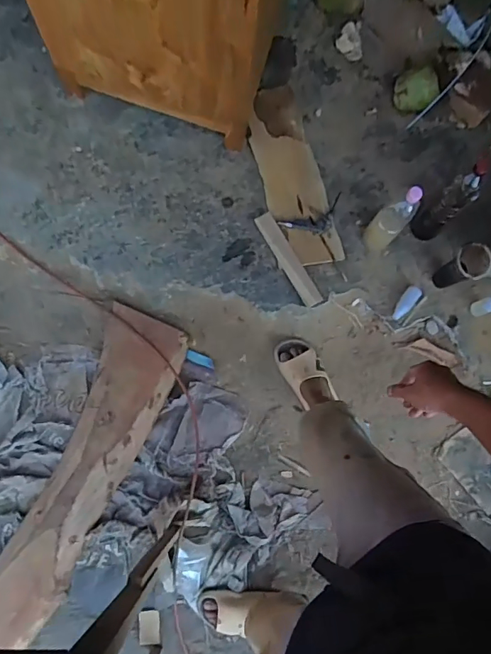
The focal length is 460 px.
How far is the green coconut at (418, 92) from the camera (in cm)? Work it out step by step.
Opposite edges: (416, 67), (415, 113)
Real size ≈ 13.1 cm
Size in the image = √((416 − 415)² + (113 − 67)²) = 46 px
Depth = focal length × real size ÷ size in the image = 460 × 13.1 ÷ 46 = 131.0 cm
